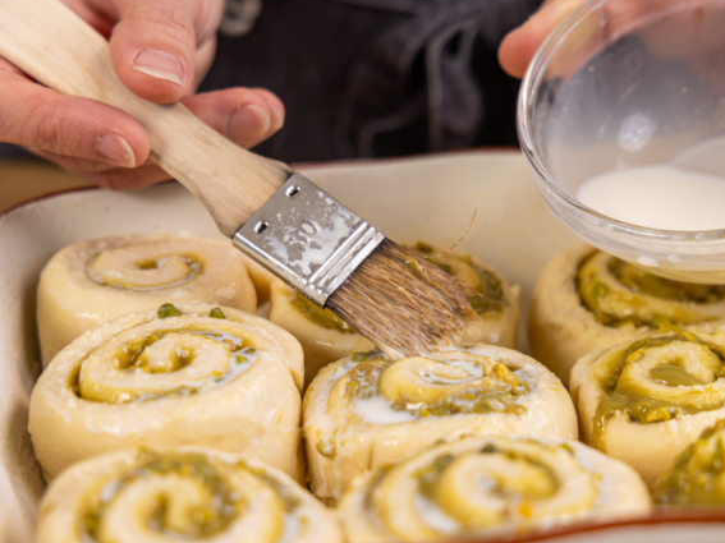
Looking at the brush bristles and the pistachio swirl bun at (179, 515), the camera sits closer to the pistachio swirl bun.
Looking at the milk at (686, 198) and the spot at (535, 506), the camera sits closer to the spot at (535, 506).
Looking at the spot at (478, 492) and the metal ferrule on brush, the camera sits closer to the spot at (478, 492).
Looking at the spot at (385, 0) and the spot at (496, 389), the camera sits closer to the spot at (496, 389).
The actual distance between the pistachio swirl bun at (179, 515) and the metal ferrule on brush at (307, 239) is close to 96 millimetres.
The direct distance between the brush bristles at (403, 303) and the milk at (686, 198) works out to 92 millimetres.
A straight line from the spot at (535, 506) to the spot at (385, 0) would be 275 millimetres long.
